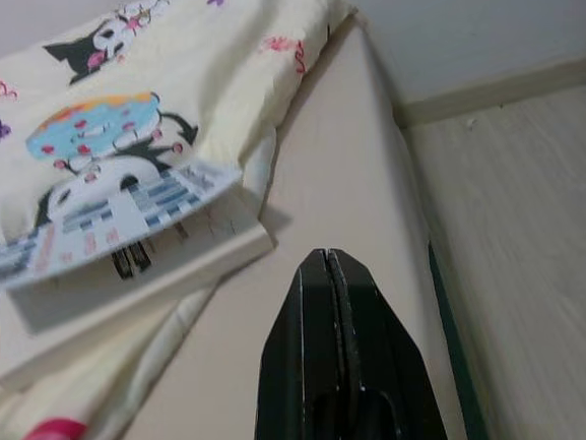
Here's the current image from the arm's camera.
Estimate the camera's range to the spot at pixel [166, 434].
24.1 cm
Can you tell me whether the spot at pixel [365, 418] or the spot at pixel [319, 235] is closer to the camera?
the spot at pixel [365, 418]
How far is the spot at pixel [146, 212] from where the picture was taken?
31.6 cm
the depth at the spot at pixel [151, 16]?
68.2 cm
